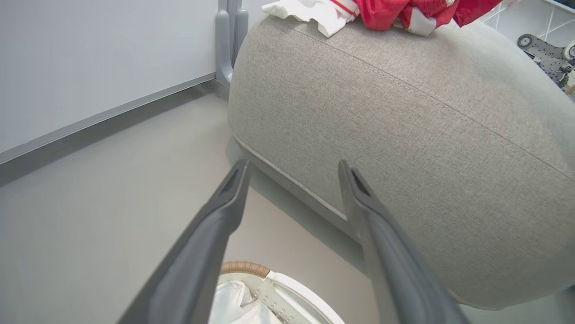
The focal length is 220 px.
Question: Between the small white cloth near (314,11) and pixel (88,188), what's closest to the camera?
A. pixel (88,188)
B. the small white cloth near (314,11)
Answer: B

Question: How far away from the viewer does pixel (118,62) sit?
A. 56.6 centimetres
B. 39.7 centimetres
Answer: B

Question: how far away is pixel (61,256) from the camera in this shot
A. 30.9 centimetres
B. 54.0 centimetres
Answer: A

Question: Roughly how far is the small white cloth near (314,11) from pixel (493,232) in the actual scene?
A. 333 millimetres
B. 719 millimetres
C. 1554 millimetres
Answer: A

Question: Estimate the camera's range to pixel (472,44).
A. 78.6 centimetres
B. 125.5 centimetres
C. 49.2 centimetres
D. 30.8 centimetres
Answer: D

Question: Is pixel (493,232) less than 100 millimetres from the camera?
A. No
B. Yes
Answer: A

